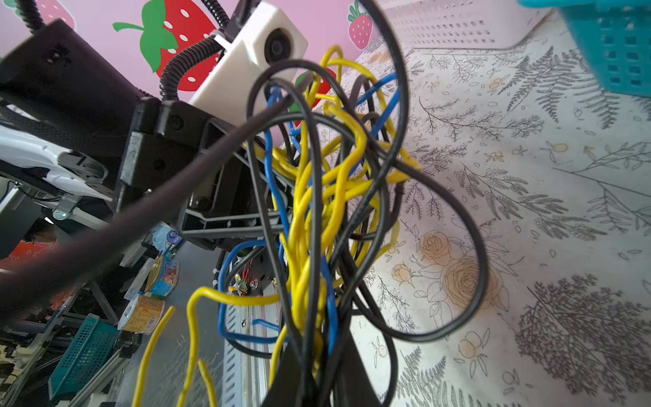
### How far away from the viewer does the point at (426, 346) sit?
The estimated depth of the point at (426, 346) from the camera is 179 millimeters.

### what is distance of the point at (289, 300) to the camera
From where the picture was taken, the point at (289, 300) is about 76 millimeters away.

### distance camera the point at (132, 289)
Measured from the camera, the point at (132, 289) is 569 millimeters away.

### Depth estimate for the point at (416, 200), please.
The point at (416, 200) has a depth from the camera of 248 millimeters.

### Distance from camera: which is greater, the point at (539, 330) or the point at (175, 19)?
Given the point at (539, 330) and the point at (175, 19), the farther one from the lens is the point at (175, 19).

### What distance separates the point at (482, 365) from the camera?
By my estimate, the point at (482, 365) is 153 millimeters from the camera.

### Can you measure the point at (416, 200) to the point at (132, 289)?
The Euclidean distance from the point at (416, 200) to the point at (132, 289) measures 693 millimeters.

